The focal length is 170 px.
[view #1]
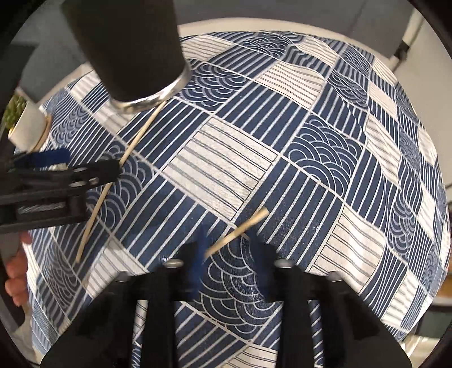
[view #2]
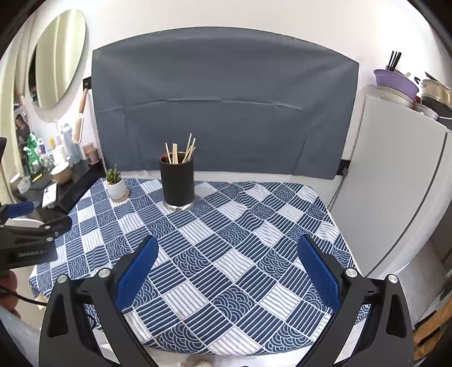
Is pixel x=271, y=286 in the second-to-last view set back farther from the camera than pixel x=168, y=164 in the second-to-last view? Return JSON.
{"estimate": false}
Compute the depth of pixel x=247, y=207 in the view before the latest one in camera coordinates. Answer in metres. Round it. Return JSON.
{"estimate_m": 0.13}
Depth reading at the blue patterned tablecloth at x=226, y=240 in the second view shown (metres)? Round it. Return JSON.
{"estimate_m": 0.46}
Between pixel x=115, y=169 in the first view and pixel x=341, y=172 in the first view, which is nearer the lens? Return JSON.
{"estimate": "pixel x=115, y=169 in the first view"}
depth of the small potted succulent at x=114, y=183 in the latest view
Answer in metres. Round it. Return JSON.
{"estimate_m": 0.53}
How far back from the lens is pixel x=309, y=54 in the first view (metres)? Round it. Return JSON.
{"estimate_m": 0.20}
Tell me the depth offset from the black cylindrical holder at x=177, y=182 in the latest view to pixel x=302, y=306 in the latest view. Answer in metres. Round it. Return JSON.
{"estimate_m": -0.20}
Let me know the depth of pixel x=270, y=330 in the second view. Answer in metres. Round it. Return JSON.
{"estimate_m": 0.25}
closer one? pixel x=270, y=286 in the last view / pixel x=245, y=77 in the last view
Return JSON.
{"estimate": "pixel x=270, y=286 in the last view"}
